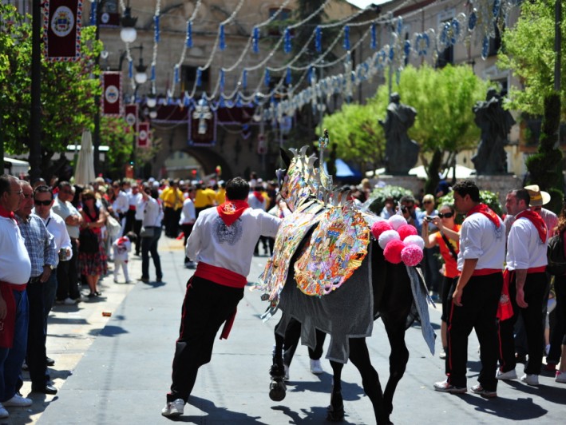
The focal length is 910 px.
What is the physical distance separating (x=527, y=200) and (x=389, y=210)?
6.78 meters

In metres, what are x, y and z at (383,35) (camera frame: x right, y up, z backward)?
(5.52, 9.70, -50.16)

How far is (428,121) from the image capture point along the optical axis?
40.8 meters

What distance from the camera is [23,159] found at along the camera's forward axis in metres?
27.7

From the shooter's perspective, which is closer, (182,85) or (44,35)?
(44,35)

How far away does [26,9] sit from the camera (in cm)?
2597

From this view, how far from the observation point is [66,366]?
9055 mm

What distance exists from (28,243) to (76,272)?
6370mm

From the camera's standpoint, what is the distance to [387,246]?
6.38 meters

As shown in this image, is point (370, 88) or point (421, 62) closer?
point (421, 62)

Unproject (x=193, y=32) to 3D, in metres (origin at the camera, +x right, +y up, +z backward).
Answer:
(-5.63, 11.33, -57.41)

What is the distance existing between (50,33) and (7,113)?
460cm

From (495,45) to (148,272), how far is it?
24.5 meters

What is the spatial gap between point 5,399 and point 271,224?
2.54m

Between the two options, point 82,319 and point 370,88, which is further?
point 370,88

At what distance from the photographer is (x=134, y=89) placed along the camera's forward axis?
44.1 metres

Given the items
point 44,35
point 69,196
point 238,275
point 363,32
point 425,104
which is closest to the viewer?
point 238,275

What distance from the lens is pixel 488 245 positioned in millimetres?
7887

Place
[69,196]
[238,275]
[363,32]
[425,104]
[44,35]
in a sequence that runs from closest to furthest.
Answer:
[238,275] < [69,196] < [44,35] < [425,104] < [363,32]

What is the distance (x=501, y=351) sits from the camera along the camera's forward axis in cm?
890

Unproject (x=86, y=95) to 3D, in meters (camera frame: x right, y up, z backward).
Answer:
(-4.59, 2.73, -21.29)

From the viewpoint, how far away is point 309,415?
24.1 feet

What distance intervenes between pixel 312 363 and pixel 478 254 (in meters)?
2.16
